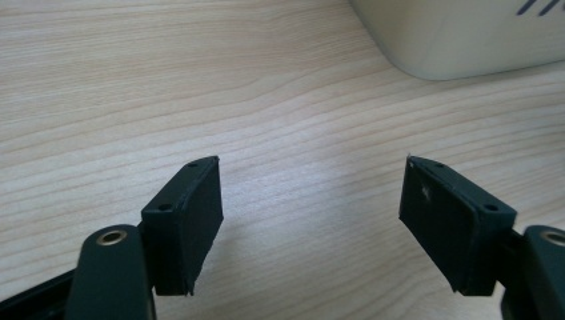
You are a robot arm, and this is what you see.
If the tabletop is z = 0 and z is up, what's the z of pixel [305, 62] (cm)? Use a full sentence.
Measured up from the tabletop, pixel [305, 62] is at 0.0 cm.
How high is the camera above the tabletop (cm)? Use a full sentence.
The camera is 11.4 cm above the tabletop.
